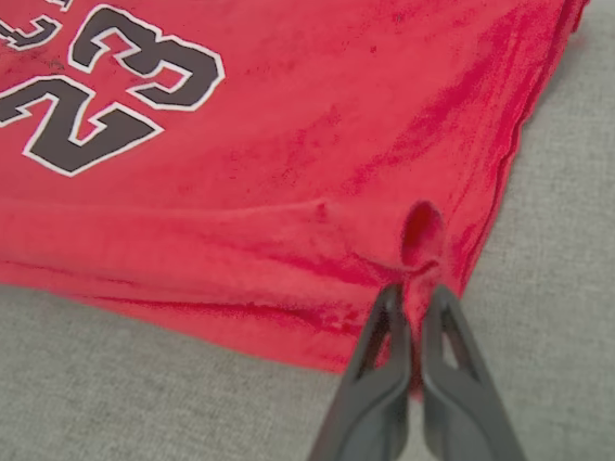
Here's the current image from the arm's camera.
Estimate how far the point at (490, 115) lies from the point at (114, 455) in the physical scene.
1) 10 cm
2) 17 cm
2
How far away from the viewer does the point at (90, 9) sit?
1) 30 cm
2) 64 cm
1
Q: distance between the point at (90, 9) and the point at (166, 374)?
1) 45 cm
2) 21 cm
2
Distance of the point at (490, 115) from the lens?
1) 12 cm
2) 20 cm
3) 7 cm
2
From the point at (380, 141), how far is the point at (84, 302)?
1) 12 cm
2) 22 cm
1
